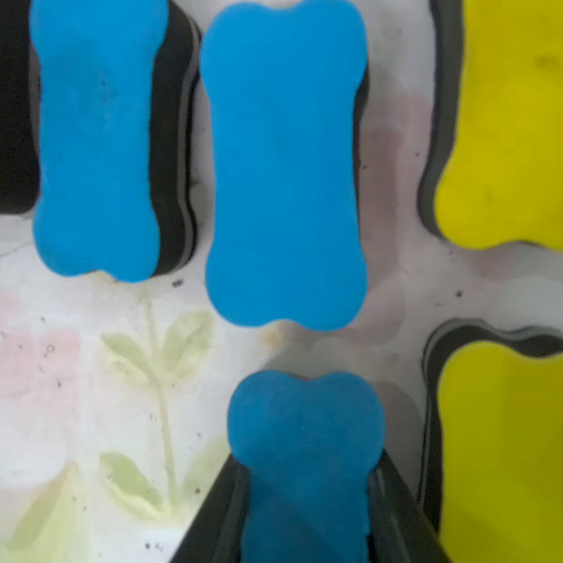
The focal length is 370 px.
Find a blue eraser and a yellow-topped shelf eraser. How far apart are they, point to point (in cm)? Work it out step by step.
Blue eraser: at (284, 60), depth ≈ 8.1 cm
Yellow-topped shelf eraser: at (534, 416), depth ≈ 8.1 cm
Gap in the image plane ≈ 9.2 cm
Depth gap = 8.1 - 8.1 = 0.0 cm
Straight-line distance = √(gap in the image plane² + depth gap²) = √(9.2² + 0.0²) = 9.2 cm
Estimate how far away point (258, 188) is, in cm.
8.5
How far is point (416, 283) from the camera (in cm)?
10.0
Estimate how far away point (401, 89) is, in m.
0.097
